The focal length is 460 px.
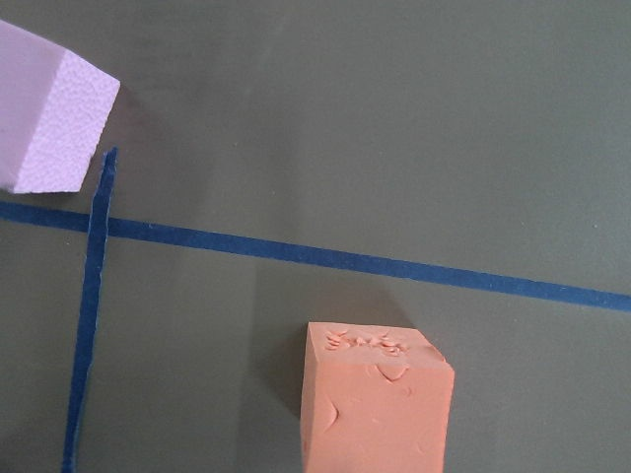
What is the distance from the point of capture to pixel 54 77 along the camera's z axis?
172 millimetres

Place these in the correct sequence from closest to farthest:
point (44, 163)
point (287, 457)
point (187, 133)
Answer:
point (44, 163)
point (187, 133)
point (287, 457)

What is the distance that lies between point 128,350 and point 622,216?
28.3cm

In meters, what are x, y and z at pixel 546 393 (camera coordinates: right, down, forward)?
(0.134, 0.090, 0.264)

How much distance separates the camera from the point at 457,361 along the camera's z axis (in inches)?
10.17

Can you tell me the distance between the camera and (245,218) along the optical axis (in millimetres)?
242

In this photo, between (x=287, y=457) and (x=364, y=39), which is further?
(x=287, y=457)

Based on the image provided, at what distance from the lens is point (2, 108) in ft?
0.563

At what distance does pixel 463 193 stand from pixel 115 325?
7.87 inches

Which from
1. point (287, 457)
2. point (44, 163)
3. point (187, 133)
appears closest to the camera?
point (44, 163)

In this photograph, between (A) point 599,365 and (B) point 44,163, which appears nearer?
(B) point 44,163

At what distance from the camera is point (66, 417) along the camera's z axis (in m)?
0.247

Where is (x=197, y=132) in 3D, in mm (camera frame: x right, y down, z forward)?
(-61, -55, 236)

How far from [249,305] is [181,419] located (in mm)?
74

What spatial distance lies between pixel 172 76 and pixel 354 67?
9.3 cm

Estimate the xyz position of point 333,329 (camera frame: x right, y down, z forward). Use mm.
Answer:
(10, 48, 239)

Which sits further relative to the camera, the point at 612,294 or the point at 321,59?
the point at 612,294

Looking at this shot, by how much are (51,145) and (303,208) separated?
11.8cm

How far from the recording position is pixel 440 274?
252mm

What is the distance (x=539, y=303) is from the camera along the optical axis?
25.8 centimetres

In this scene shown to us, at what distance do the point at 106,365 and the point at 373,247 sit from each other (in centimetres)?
15.7

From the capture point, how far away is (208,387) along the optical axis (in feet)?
0.823

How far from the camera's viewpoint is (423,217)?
0.815ft
